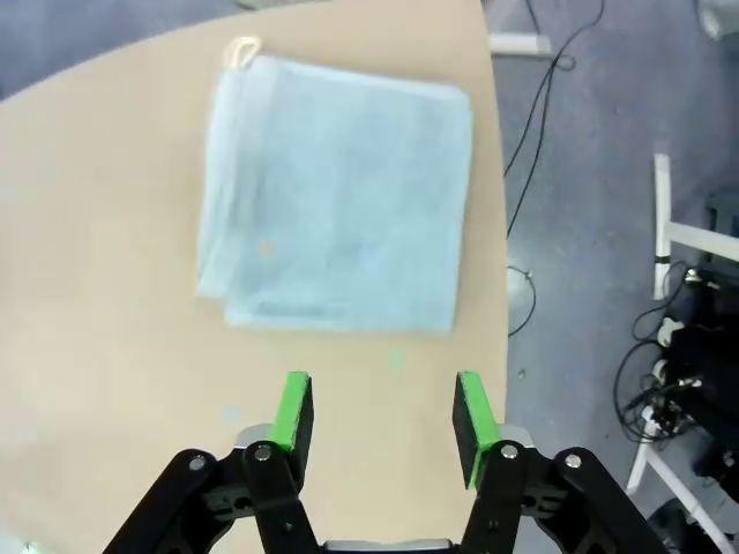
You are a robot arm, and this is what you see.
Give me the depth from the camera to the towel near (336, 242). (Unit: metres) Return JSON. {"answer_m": 0.277}
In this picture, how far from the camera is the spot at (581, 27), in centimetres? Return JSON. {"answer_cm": 102.4}
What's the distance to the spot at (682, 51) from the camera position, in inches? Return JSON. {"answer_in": 40.2}
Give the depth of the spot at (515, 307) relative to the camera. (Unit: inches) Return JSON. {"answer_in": 49.2}
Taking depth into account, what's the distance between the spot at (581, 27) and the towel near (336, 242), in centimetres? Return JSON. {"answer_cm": 128.5}
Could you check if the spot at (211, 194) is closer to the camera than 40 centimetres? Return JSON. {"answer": true}
